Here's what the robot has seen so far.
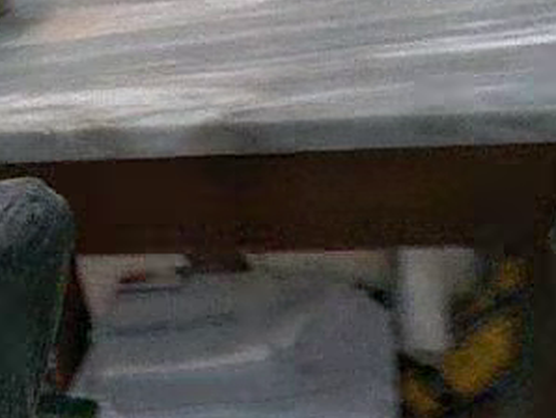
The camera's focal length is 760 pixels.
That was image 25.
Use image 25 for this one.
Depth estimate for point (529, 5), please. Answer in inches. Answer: approx. 16.0 inches
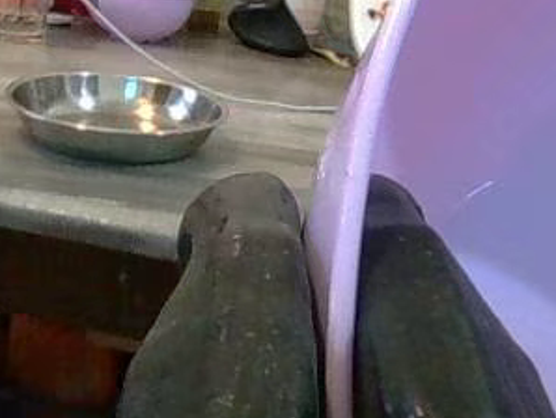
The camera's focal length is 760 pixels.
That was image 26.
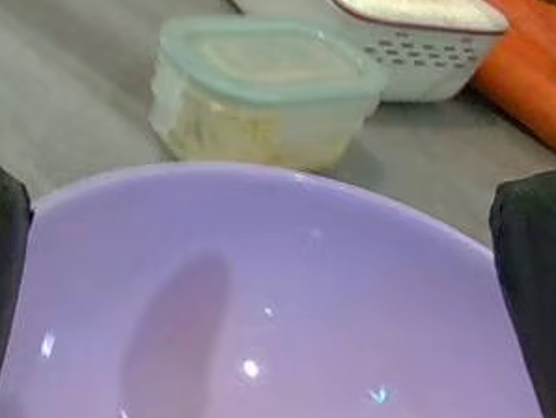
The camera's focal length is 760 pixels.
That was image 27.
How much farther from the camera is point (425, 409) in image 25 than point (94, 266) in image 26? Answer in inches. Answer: 23.3 inches
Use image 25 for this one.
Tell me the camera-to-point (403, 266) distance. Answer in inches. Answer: approx. 36.1 inches
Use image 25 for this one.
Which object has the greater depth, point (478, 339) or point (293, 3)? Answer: point (478, 339)
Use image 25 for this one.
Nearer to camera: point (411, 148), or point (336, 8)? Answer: point (411, 148)
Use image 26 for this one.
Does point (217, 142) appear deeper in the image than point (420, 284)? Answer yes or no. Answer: yes
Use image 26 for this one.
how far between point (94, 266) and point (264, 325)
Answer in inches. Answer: approx. 15.0 inches
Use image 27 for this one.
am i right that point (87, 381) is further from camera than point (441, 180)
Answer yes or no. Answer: no
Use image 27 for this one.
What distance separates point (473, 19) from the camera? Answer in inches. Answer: approx. 14.1 inches
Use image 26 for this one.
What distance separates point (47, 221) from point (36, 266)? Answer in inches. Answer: approx. 1.3 inches
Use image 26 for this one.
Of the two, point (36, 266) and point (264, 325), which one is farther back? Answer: point (36, 266)
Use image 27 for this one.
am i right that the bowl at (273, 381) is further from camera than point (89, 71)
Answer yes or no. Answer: no
